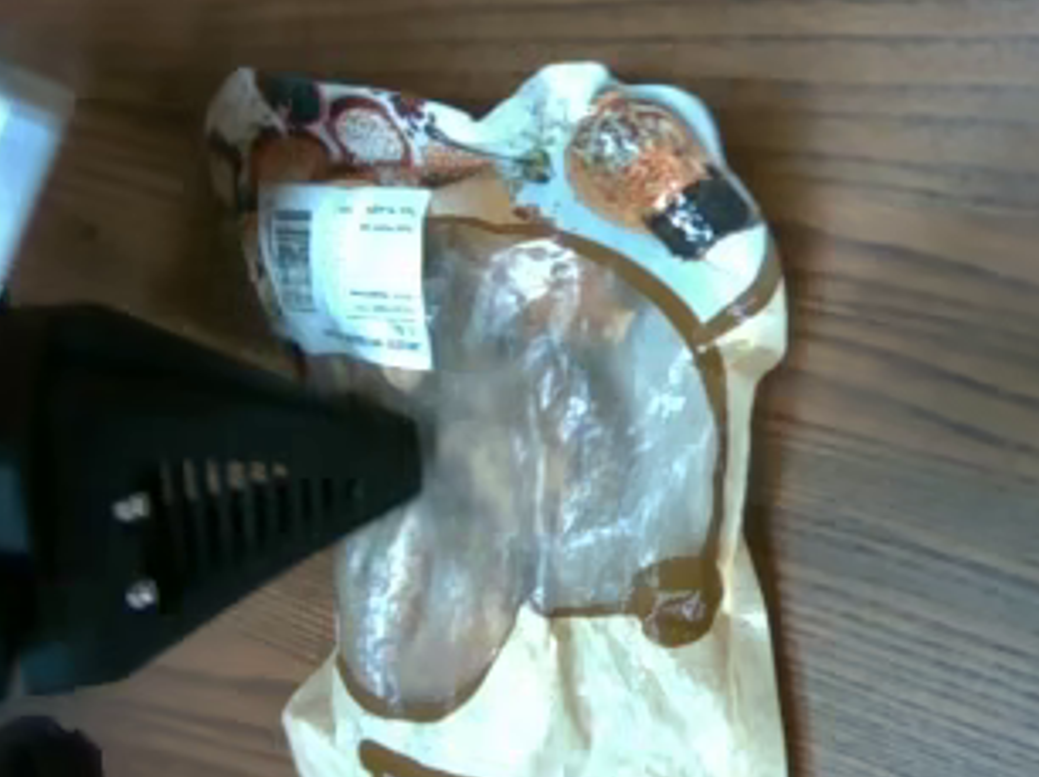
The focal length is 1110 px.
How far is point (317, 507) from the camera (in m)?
0.24
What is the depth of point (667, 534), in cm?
24.2
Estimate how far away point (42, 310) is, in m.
0.23
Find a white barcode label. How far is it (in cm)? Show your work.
Position in the image: (344, 232)
Edges: (346, 188), (346, 354)
Span in pixels = 354 − 188 = 166 px
Physical span ≈ 3.9 cm
Distance from the camera = focal length × physical span ÷ span in pixels = 1110 × 3.9 ÷ 166 = 26.1 cm
